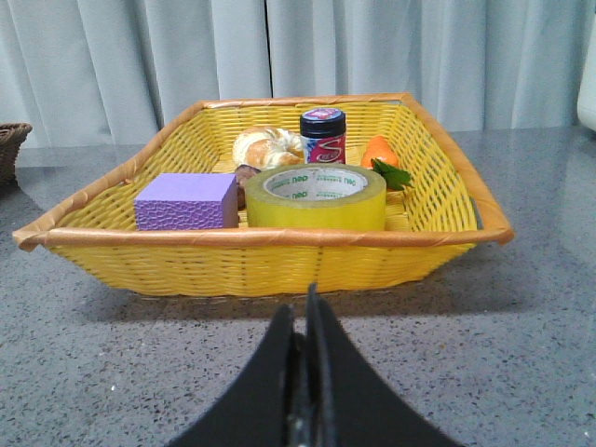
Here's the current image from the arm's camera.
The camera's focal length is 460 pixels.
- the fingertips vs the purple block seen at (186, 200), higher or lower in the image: Lower.
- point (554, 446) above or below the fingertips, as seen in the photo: Below.
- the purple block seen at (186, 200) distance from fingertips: 21.3 centimeters.
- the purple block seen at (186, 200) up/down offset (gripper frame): 3.1 centimeters down.
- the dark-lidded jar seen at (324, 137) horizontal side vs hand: Right.
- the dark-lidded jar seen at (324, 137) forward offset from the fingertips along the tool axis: 35.8 centimeters.
